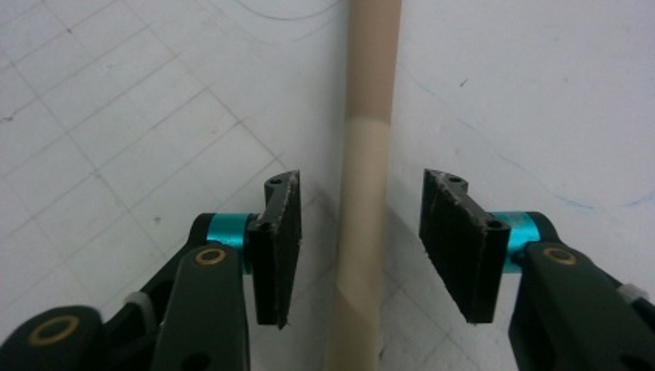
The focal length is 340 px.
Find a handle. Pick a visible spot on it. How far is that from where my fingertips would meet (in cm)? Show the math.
Where the fingertips would meet: at (353, 210), depth ≈ 11.2 cm
Handle: at (366, 176), depth ≈ 10.2 cm
Ahead = object depth - fingertip depth = 10.2 - 11.2 = -1.0 cm
Right of the fingertips ≈ 0.3 cm
Down from the fingertips ≈ -1.1 cm
Total distance = √(ahead² + right² + down²) = √((-1.0)² + 0.3² + (-1.1)²) = 1.5 cm
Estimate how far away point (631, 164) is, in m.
0.112
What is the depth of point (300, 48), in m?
0.125
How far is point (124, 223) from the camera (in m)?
0.105
